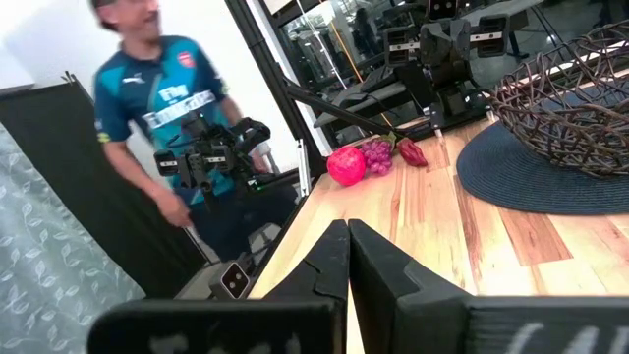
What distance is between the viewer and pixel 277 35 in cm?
369.0

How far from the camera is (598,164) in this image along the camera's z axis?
331 mm

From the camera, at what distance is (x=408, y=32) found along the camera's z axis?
519mm

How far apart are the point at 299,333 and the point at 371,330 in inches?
1.80

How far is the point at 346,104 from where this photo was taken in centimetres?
113.3

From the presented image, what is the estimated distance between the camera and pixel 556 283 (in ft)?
0.882

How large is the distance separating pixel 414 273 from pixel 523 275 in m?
0.289

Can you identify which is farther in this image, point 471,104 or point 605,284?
point 471,104

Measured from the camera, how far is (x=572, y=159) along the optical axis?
0.358m

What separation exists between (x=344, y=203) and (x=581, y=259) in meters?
0.379

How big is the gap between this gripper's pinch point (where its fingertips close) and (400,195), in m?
0.442

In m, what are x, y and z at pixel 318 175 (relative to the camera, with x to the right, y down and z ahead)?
(-0.005, -0.002, 0.831)

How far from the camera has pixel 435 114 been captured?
73.4cm

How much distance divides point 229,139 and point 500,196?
2.280ft

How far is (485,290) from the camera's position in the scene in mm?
296

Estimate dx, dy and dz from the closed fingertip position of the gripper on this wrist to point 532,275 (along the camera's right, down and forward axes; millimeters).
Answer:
(181, 72, 177)

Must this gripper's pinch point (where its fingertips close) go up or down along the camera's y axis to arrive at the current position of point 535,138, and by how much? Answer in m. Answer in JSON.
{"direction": "up", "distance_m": 0.065}

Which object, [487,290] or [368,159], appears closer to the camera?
[487,290]

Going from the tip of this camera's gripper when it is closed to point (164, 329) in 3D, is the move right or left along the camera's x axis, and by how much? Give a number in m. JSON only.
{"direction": "left", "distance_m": 0.028}

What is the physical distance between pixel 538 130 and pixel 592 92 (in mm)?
254

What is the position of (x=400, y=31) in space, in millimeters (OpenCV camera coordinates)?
(130, -237, 521)

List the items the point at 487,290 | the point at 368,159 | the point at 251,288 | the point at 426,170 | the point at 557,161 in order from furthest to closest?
the point at 368,159
the point at 426,170
the point at 251,288
the point at 557,161
the point at 487,290

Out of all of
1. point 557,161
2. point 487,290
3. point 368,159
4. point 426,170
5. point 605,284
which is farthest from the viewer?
point 368,159

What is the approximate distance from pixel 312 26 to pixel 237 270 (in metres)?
3.587

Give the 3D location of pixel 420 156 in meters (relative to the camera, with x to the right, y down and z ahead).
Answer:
(0.186, -0.037, 0.599)

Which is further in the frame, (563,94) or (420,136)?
(420,136)

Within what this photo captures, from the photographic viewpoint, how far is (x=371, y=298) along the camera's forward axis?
74 mm
